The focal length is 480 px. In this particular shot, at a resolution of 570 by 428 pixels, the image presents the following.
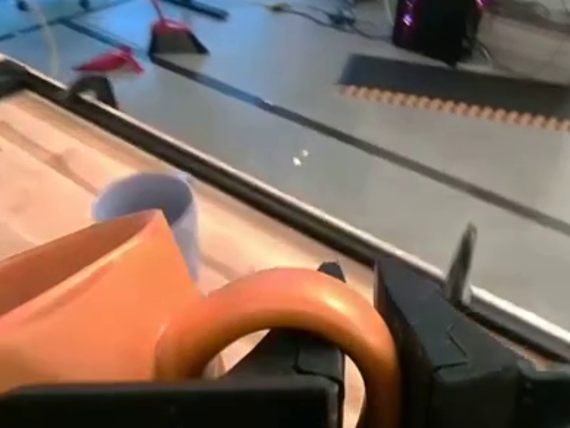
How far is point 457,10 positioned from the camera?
2.774 m

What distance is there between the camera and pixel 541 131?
7.526 ft

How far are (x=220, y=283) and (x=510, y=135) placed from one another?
2191 mm

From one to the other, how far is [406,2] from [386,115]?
0.996 metres

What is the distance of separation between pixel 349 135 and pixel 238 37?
1.300 meters

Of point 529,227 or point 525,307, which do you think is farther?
point 529,227

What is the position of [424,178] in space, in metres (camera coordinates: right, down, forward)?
(0.601, -0.155, 2.021)

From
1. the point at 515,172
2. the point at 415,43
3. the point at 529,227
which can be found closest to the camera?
the point at 529,227

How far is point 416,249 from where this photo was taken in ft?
5.604

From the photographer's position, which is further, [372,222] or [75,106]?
[372,222]

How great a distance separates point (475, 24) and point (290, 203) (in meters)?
2.772

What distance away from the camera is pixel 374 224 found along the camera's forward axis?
1.808 metres

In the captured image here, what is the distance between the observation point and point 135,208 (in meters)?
0.458

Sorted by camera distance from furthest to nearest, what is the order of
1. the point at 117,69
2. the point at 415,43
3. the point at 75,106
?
the point at 415,43 > the point at 117,69 > the point at 75,106

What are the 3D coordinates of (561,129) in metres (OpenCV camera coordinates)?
(1.394, -0.424, 2.303)

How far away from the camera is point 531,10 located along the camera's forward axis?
9.626 ft

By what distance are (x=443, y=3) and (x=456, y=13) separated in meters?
0.102

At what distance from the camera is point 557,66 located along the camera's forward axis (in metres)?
2.771

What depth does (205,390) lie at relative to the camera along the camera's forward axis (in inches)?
1.42

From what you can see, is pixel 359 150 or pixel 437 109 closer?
pixel 359 150

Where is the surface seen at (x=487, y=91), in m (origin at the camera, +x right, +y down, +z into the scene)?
(1.142, -0.691, 2.606)

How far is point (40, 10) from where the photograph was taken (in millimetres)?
3239

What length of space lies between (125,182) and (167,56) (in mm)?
2630
